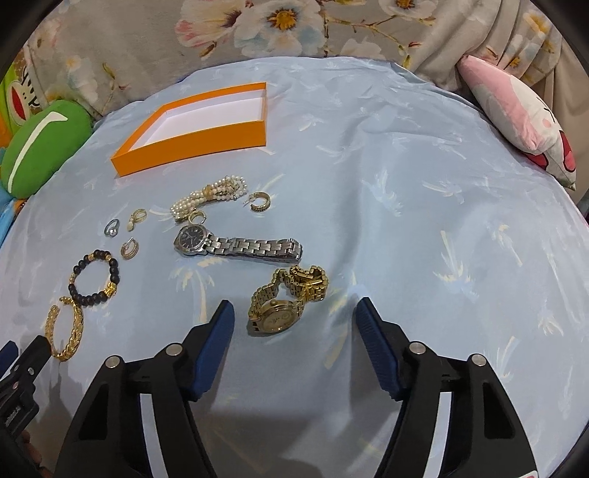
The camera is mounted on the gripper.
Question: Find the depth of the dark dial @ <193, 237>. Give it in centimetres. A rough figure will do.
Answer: 15

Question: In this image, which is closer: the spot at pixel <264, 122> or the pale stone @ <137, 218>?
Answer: pale stone @ <137, 218>

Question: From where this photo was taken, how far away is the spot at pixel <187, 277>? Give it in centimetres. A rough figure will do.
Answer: 14

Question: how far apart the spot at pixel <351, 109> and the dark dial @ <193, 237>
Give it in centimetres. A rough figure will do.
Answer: 30

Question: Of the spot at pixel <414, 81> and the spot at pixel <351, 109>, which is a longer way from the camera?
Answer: spot at pixel <414, 81>

